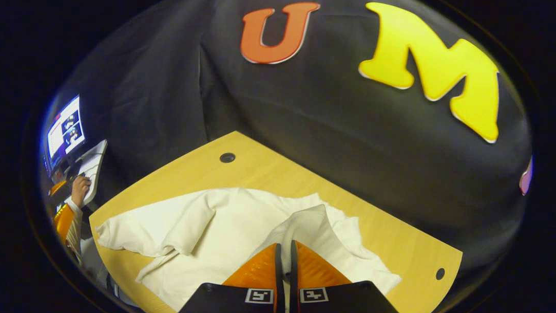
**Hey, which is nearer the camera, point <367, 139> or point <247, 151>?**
Point <367, 139> is nearer the lens.

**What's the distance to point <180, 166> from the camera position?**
Estimated at 513 millimetres.

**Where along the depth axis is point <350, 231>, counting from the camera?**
323 millimetres.

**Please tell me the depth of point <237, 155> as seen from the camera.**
578 millimetres from the camera.

